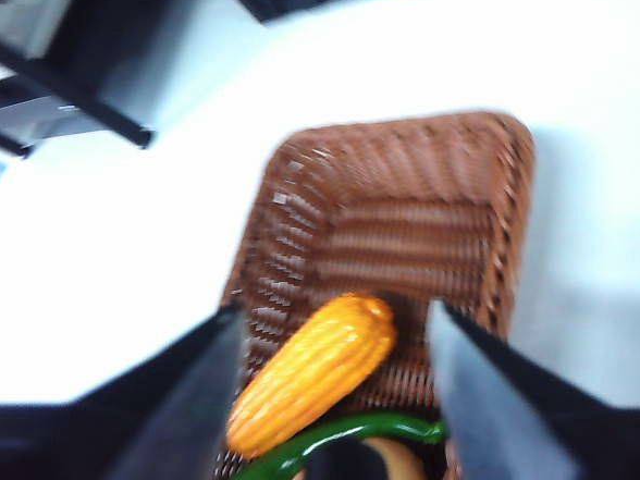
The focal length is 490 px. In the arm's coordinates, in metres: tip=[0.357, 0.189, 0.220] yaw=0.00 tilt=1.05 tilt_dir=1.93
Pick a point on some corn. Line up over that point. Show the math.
Corn: at (343, 343)
Spot straight below the gripper: (522, 445)
Error right in the picture ≈ -0.074 m
Error up in the picture ≈ 0.049 m
Picture right, in the arm's axes = (cos(yaw), sin(yaw)) = (cos(0.00), sin(0.00)) = (1.000, 0.000)
Picture up, in the arm's axes = (-sin(yaw), cos(yaw)) = (0.000, 1.000)
Move = error right * picture right + error up * picture up = -0.074 * (1.000, 0.000) + 0.049 * (0.000, 1.000) = (-0.074, 0.049) m
Goal = tip + move = (0.357, 0.189) + (-0.074, 0.049) = (0.283, 0.238) m
Distance to move = sqrt((-0.074)^2 + 0.049^2) = 0.089 m
Already lined up (within 0.02 m)? 0.089 >= 0.02, so no
